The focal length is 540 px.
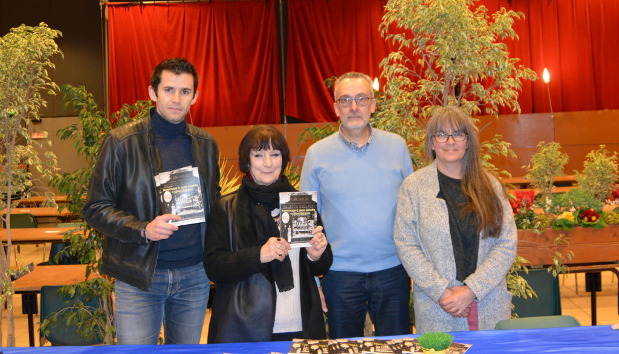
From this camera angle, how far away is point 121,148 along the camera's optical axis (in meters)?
2.37

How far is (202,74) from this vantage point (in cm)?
939

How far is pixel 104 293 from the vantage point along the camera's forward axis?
3611 mm

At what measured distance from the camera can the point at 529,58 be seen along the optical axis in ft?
31.5

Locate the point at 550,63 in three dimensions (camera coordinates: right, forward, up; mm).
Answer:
(4329, 9664, 2048)

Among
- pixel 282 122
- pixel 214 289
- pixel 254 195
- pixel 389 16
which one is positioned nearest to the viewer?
pixel 254 195

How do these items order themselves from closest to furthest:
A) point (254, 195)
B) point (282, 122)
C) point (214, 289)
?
point (254, 195) → point (214, 289) → point (282, 122)

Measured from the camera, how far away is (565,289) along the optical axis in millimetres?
6043

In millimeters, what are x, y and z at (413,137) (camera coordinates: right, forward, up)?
(667, 3461, 255)

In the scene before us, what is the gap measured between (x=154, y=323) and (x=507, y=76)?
2.64 m

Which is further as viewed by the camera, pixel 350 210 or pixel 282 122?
pixel 282 122

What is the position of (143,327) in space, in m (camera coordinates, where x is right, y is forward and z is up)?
(-0.73, 2.37, -0.66)

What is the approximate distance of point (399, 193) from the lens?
8.47 ft

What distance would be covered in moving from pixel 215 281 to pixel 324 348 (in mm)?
532

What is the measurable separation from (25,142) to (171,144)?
9.21m

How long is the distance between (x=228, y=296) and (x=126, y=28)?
27.2 ft

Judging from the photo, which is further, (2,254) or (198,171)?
(2,254)

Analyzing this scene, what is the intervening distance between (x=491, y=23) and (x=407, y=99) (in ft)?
2.36

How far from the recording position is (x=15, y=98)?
3.57 metres

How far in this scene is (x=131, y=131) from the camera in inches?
95.4

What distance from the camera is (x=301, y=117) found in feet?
31.1

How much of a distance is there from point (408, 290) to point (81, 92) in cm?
259

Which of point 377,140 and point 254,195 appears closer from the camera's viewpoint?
point 254,195
